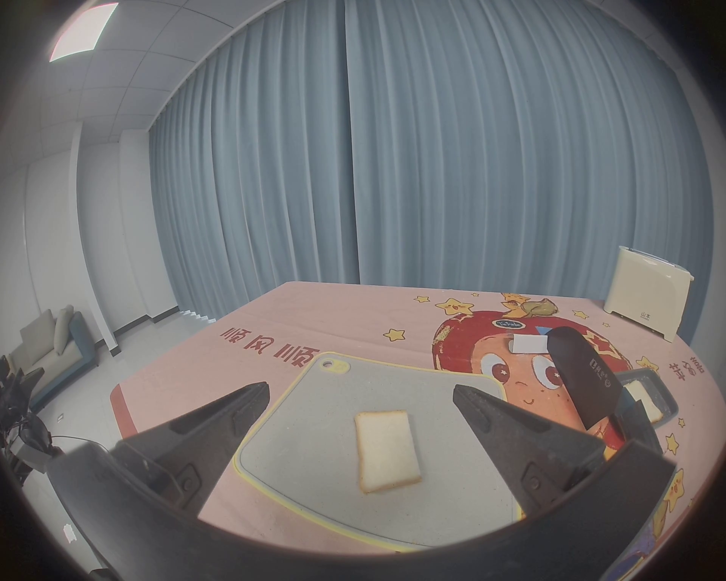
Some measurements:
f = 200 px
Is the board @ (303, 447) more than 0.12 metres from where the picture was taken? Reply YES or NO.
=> YES
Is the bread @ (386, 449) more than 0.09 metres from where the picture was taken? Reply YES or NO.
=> YES
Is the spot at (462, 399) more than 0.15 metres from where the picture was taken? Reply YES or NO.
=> NO
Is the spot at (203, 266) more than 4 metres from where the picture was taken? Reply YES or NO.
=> NO
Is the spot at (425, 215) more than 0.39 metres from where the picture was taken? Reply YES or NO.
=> YES
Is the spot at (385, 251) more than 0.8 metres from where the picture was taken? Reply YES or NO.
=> YES
